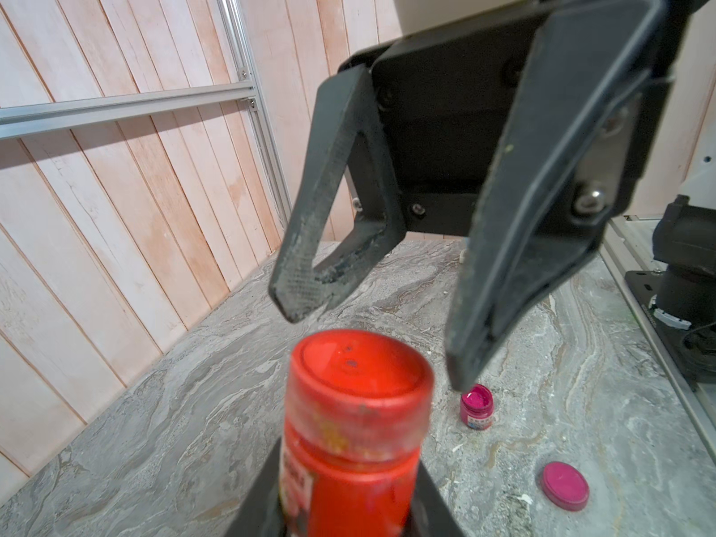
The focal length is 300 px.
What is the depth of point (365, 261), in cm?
11.6
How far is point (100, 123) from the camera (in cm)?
46.1
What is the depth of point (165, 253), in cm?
55.7
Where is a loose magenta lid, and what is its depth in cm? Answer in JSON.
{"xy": [564, 485], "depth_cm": 25.6}
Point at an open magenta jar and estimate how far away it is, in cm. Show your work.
Pixel: (476, 407)
Edges: (460, 407), (494, 407)
Size in pixels = 494 − 460 = 34 px
Physical size ≈ 3.3 cm
Depth = focal length × physical size / size in pixels = 300 × 3.3 / 34 = 29.1 cm
